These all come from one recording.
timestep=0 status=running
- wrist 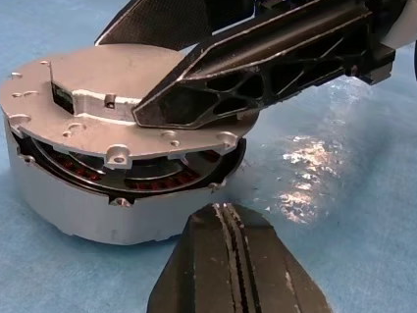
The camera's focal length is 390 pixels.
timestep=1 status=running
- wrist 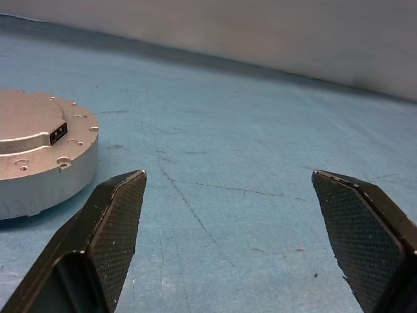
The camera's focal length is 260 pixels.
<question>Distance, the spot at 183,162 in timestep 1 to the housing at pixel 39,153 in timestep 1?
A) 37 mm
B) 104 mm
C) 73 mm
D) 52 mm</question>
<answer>B</answer>
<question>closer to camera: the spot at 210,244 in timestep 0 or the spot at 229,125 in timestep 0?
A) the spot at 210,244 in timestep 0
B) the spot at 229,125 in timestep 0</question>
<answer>A</answer>
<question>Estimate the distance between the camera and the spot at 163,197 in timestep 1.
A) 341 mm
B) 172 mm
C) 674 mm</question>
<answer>B</answer>
